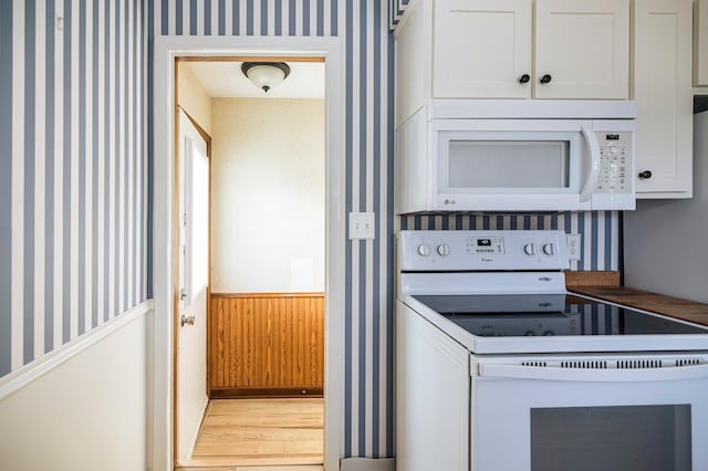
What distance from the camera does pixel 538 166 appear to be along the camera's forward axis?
5.68ft

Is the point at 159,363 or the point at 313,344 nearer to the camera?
the point at 159,363

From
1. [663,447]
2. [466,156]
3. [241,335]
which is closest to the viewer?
[663,447]

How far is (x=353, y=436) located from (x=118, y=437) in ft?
3.19

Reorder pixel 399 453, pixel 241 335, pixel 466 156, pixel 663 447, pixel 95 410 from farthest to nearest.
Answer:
pixel 241 335 → pixel 399 453 → pixel 466 156 → pixel 95 410 → pixel 663 447

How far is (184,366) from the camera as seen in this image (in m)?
2.47

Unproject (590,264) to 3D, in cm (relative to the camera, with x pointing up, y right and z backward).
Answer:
(-13, 108, -218)

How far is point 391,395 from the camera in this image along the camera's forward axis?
7.07 feet

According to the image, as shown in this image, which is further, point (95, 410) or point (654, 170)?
point (654, 170)

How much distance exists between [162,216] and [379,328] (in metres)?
1.08

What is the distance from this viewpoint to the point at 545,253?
204 cm

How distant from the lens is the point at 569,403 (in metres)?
1.19

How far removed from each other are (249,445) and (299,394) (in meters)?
0.94

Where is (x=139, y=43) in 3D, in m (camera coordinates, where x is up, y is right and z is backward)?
(0.78, -0.87, -1.94)

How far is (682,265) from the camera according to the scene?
186 cm

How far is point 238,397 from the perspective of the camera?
3588 mm

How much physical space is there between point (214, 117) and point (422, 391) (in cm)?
283

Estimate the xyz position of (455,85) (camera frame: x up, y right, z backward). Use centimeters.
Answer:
(54, 36, -170)

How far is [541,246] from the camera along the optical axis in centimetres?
205

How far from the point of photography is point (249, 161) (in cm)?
371

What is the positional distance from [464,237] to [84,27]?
1543 mm

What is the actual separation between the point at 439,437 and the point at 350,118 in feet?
4.45

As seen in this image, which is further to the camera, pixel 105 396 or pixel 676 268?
pixel 676 268
